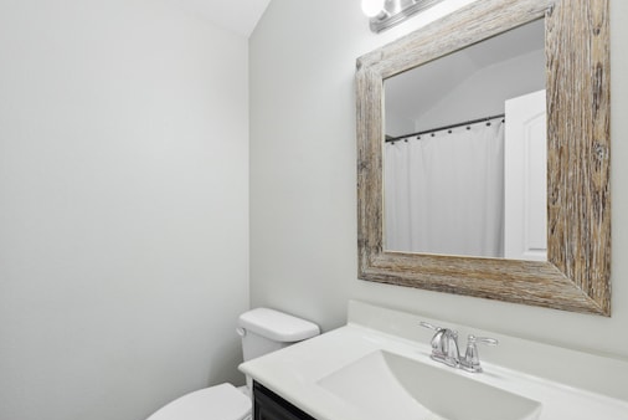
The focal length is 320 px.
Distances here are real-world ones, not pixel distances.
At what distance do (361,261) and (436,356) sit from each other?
0.44m

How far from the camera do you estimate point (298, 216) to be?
1575 mm

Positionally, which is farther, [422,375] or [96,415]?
[96,415]

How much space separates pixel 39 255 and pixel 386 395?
1.40 metres

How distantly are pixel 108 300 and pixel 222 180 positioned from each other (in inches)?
31.4

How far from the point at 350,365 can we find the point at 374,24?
4.06 ft

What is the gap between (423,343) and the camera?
41.3 inches

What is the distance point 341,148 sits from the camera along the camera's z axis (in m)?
1.38

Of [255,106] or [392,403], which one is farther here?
[255,106]

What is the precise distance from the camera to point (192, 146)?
1.70 metres

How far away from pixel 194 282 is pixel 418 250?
1184mm

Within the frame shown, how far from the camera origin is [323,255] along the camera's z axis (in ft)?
4.75

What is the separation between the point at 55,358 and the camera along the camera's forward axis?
1.29m

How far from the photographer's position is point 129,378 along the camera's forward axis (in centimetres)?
147

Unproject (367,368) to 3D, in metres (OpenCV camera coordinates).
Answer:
(0.17, 0.51, 0.98)

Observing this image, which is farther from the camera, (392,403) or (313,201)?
(313,201)

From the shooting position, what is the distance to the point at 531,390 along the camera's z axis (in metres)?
0.77

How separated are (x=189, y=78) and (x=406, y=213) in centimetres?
132

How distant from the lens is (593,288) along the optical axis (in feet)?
2.45

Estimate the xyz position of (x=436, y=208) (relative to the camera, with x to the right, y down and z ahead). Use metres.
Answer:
(0.43, 0.00, 1.09)

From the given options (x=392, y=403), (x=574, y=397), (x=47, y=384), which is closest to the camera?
(x=574, y=397)

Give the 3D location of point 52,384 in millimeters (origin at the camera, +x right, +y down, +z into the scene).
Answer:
(-1058, 710, 1280)

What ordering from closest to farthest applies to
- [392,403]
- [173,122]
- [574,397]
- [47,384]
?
1. [574,397]
2. [392,403]
3. [47,384]
4. [173,122]
